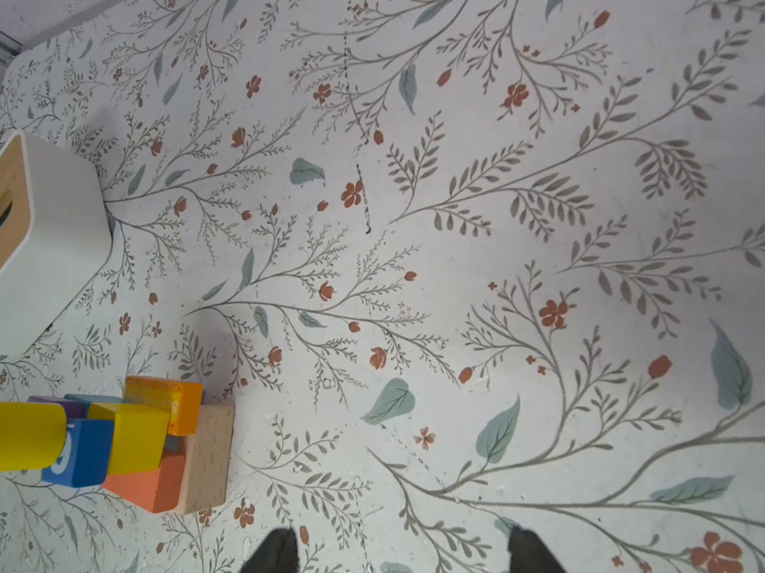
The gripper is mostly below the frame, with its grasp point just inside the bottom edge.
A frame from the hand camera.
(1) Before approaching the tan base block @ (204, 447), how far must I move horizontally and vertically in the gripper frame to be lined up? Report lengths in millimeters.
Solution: left: 121 millimeters, down: 95 millimeters
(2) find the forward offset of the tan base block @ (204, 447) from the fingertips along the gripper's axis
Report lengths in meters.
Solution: 0.134 meters
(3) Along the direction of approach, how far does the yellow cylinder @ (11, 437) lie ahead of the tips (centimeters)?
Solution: 8.4 centimeters
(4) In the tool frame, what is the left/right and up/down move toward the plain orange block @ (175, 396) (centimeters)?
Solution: left: 13.1 centimeters, down: 5.9 centimeters
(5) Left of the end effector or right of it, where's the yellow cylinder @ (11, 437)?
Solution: left
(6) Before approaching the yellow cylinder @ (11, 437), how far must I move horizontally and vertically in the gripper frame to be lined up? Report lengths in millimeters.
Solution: left: 177 millimeters, down: 42 millimeters
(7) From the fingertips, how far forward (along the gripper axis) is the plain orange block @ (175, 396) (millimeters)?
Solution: 135 millimeters
